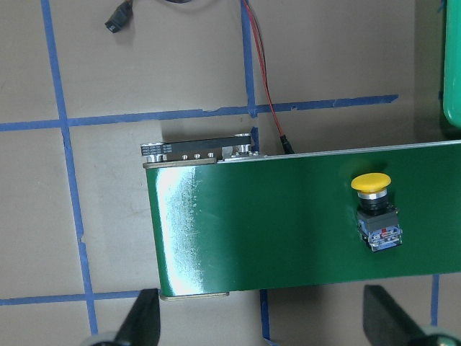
[request] Quick one: depth of the yellow button seen at (x=370, y=183) (mm)?
[reply] 348
[request] Roughly how long would you say the yellow button seen at (x=370, y=183) is (mm)?
[reply] 40
